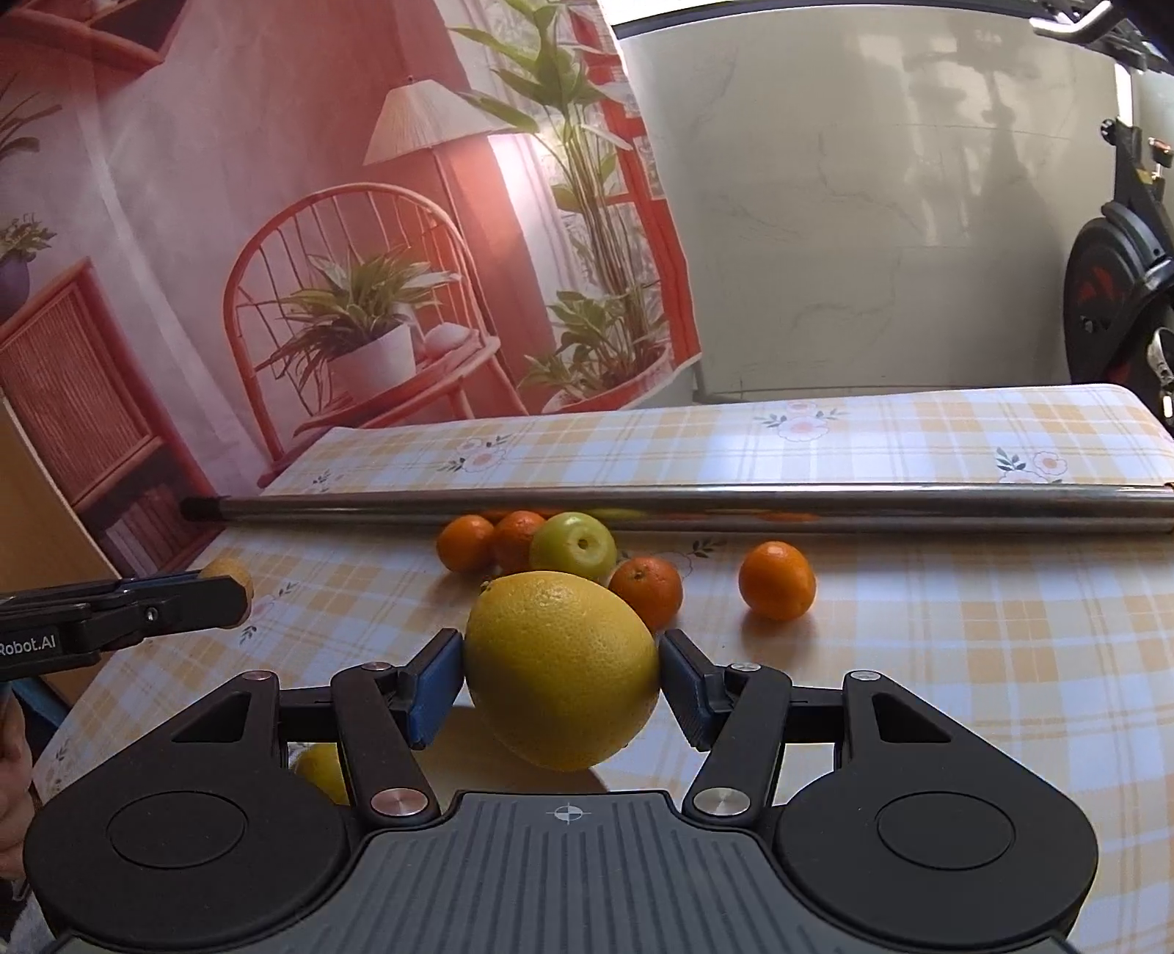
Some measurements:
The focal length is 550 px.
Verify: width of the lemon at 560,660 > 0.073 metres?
no
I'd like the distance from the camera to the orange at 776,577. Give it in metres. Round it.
roughly 0.24 metres
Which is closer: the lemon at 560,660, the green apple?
the lemon
